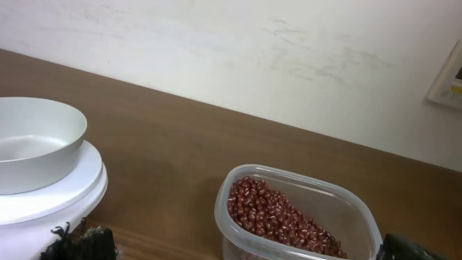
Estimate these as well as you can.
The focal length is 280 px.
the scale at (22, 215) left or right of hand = left
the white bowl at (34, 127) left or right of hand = left
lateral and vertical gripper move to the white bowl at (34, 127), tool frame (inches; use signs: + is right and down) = [-9.7, 1.6]
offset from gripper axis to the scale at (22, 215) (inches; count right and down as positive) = [-7.8, 3.3]
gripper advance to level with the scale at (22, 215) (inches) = 4.5
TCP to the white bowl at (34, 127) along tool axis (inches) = 8.4
